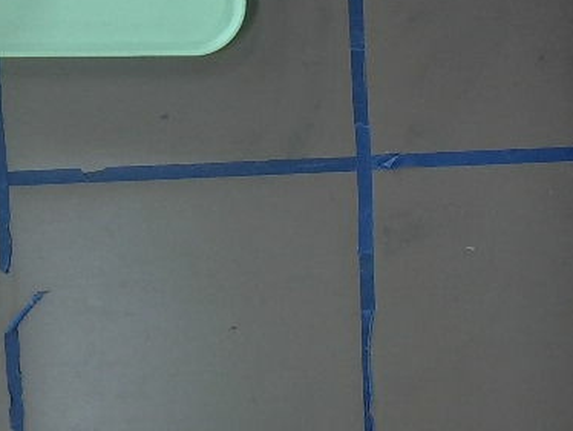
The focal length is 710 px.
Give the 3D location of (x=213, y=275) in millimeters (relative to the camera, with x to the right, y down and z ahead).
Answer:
(-49, 41, 491)

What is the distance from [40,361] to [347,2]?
1.048 ft

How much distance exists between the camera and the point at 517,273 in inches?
18.96

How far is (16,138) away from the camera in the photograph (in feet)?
1.597

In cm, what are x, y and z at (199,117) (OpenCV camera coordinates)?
(-5.7, -6.6, 48.0)

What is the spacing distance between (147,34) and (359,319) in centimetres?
23.8

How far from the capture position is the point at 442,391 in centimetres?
49.2

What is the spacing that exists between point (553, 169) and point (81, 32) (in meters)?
0.328

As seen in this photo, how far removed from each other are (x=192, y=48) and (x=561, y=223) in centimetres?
27.5

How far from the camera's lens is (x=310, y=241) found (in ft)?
1.592

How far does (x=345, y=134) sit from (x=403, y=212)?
66 mm

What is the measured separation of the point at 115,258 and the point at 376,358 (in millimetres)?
190

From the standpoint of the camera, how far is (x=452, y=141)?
47.4cm

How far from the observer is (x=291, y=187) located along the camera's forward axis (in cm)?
48.2

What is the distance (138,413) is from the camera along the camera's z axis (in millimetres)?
503

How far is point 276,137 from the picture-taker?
18.86 inches

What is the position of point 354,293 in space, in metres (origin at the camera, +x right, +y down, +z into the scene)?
(0.047, 0.054, 0.488)

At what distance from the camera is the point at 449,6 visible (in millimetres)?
465
